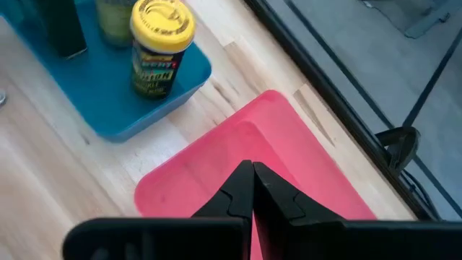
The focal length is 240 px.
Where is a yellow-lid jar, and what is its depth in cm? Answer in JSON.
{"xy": [162, 22], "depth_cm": 18.0}
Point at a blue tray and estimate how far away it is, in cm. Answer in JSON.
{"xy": [92, 76], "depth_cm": 25.6}
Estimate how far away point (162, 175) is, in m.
0.251
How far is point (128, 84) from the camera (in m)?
0.269
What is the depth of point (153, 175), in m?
0.241
